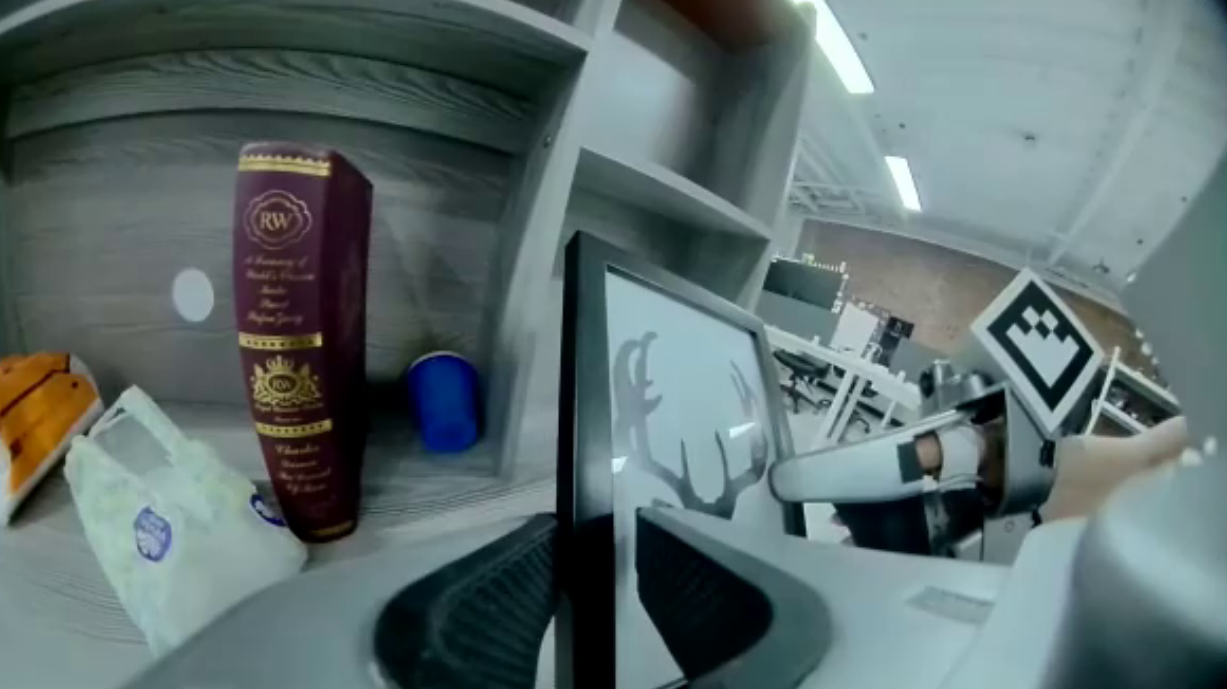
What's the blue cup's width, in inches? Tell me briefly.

Somewhere near 2.3 inches.

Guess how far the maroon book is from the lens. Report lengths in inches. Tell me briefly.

5.1 inches.

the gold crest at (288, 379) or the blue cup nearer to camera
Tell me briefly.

Should be the gold crest.

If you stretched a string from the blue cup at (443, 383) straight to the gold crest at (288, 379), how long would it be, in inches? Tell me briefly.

About 6.4 inches, straight-line.

